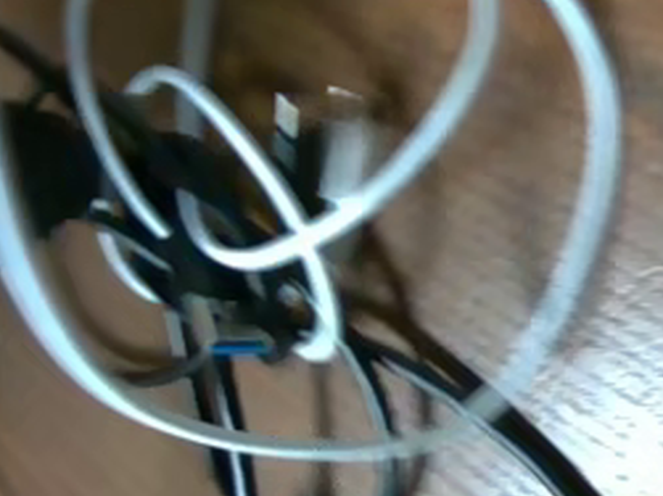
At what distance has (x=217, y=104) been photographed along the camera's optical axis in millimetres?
194

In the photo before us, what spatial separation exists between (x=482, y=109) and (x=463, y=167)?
12mm

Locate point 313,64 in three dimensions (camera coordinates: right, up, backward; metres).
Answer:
(-0.003, 0.039, -0.190)

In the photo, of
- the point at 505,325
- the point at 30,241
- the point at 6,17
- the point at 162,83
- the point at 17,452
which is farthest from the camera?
the point at 17,452

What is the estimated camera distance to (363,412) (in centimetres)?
19.2

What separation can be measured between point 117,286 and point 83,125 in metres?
0.053

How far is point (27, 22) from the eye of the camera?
0.826ft

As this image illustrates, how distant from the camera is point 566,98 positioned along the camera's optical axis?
0.152 m

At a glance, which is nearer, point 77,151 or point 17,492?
point 77,151

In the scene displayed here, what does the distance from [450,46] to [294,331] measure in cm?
7.0

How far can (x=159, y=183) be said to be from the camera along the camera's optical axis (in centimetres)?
19.5

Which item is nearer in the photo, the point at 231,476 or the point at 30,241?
the point at 30,241

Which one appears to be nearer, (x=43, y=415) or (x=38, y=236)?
(x=38, y=236)

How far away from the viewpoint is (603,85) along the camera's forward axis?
14.7 centimetres

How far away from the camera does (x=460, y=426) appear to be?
6.88 inches

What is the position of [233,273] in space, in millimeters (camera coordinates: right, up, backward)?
(-20, -6, -194)

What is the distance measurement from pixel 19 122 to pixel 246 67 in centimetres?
4.7

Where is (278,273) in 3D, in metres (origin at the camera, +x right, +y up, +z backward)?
(-0.010, -0.006, -0.189)

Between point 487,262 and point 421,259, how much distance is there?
16 mm

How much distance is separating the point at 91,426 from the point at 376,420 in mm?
104

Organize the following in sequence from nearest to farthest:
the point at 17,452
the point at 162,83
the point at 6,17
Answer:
the point at 162,83 → the point at 6,17 → the point at 17,452

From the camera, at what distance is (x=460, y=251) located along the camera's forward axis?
0.171 m

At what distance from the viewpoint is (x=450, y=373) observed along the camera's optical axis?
17.5 centimetres
